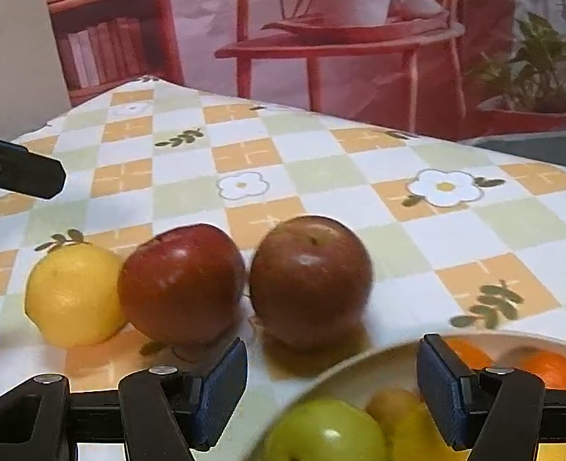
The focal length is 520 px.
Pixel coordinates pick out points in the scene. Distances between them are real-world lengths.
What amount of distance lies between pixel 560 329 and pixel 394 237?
12.4 cm

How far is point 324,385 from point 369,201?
18.7 centimetres

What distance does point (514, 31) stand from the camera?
914 mm

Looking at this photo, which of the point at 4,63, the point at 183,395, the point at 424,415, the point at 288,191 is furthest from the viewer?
the point at 4,63

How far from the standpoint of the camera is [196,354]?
0.881 feet

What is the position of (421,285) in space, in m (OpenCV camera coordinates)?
(0.079, 0.032, 0.295)

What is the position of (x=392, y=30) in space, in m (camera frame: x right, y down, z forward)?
(0.192, -0.360, 0.886)

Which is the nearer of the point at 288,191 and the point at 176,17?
the point at 288,191

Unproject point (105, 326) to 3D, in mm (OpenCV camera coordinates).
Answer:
(-94, 50, 263)

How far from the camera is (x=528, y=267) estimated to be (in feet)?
0.97

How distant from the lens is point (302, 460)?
16.6cm

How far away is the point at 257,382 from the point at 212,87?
0.73 m

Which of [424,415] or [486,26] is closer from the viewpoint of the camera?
[424,415]

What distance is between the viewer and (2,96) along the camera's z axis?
1120mm

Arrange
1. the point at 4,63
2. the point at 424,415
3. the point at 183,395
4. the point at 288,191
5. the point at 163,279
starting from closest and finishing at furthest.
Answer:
the point at 183,395
the point at 424,415
the point at 163,279
the point at 288,191
the point at 4,63

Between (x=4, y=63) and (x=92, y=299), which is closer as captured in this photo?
(x=92, y=299)

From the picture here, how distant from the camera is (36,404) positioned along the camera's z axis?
0.271 ft

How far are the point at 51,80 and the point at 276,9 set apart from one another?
0.61 metres

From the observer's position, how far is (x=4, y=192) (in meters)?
0.45

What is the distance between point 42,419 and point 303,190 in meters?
0.33

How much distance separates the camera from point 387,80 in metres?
0.94

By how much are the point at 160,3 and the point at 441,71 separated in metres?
0.53

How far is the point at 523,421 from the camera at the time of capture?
73 millimetres
